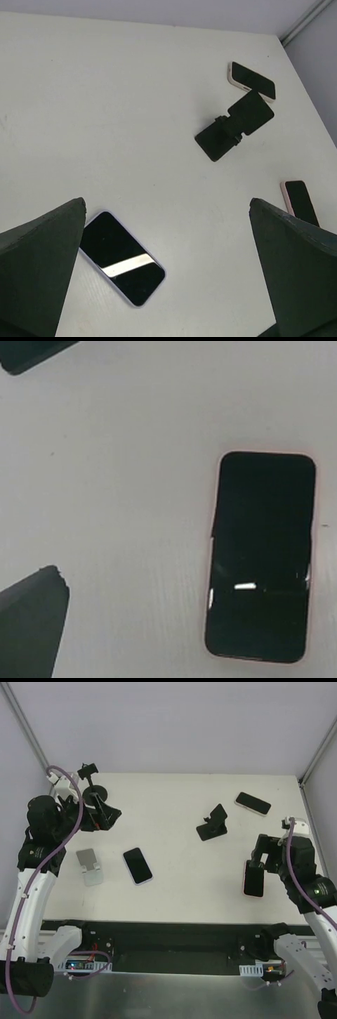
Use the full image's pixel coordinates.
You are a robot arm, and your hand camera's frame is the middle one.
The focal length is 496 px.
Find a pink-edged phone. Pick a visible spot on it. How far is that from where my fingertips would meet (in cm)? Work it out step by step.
Where the fingertips would meet: at (208, 572), depth ≈ 14.9 cm
Pink-edged phone: at (262, 555), depth ≈ 34.0 cm
Forward = object depth − fingertip depth = 34.0 − 14.9 = 19.1 cm
Right of the fingertips ≈ 3.5 cm
Down from the fingertips ≈ 1.1 cm
Total distance = √(forward² + right² + down²) = √(19.1² + 3.5² + 1.1²) = 19.4 cm
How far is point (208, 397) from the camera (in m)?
0.371
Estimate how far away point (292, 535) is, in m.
0.339
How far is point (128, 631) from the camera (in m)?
0.355
